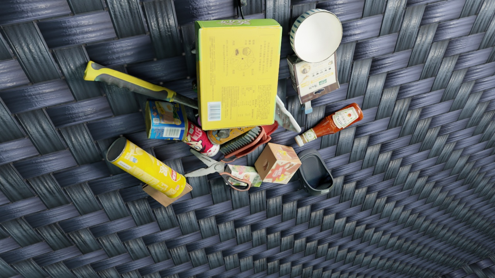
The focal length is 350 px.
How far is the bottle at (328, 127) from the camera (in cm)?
104.7
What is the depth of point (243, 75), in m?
0.68
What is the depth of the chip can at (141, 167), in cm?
91.4
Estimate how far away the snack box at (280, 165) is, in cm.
107.5
